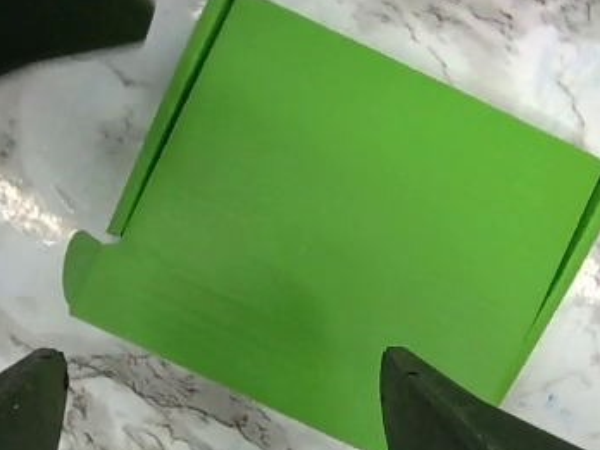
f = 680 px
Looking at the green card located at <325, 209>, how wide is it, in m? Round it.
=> It measures about 0.13 metres.
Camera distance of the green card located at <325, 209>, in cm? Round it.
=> Approximately 19 centimetres.
